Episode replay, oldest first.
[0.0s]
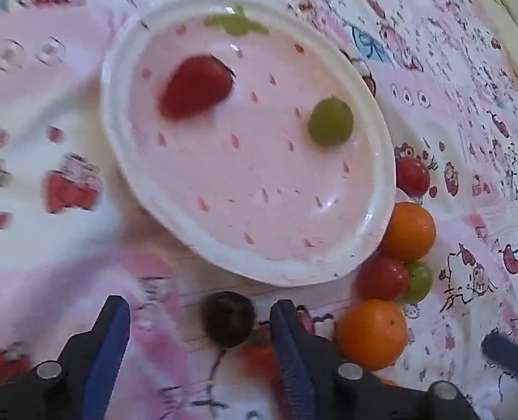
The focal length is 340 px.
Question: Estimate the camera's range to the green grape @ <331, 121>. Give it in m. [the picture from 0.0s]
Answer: 0.218

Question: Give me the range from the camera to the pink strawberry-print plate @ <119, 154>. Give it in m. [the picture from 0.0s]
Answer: 0.135

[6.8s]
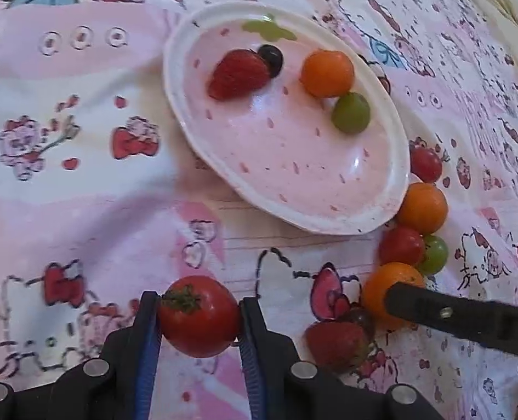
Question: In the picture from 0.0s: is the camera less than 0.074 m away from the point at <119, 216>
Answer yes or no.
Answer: No

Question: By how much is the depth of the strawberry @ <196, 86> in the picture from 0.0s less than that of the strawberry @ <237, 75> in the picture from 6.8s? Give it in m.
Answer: 0.037

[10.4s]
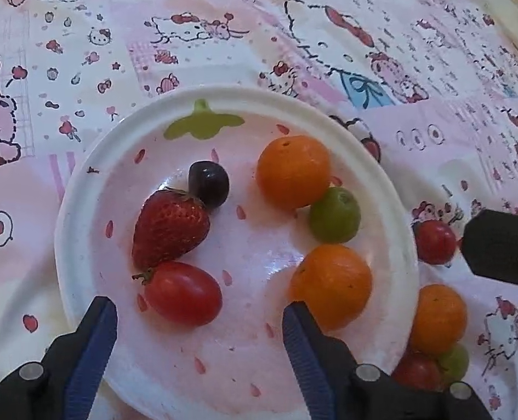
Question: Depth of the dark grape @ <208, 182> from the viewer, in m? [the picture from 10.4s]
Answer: 0.173

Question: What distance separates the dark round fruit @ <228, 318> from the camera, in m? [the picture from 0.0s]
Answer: 0.147

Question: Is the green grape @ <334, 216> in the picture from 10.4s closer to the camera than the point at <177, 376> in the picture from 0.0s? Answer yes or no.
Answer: No

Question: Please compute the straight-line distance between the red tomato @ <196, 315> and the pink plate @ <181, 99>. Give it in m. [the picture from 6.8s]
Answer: 0.129

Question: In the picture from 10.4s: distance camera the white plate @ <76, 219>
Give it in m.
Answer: 0.137

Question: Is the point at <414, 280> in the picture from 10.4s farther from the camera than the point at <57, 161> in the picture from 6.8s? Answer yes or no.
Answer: Yes

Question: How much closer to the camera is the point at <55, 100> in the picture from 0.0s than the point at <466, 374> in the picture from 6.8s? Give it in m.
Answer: 0.074

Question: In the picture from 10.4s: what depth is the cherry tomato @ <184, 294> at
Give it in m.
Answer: 0.143

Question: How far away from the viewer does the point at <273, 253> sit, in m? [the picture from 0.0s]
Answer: 0.177

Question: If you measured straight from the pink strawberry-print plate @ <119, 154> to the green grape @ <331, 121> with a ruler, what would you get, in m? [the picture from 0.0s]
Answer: 0.142

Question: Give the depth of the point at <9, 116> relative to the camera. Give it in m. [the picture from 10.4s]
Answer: 0.146

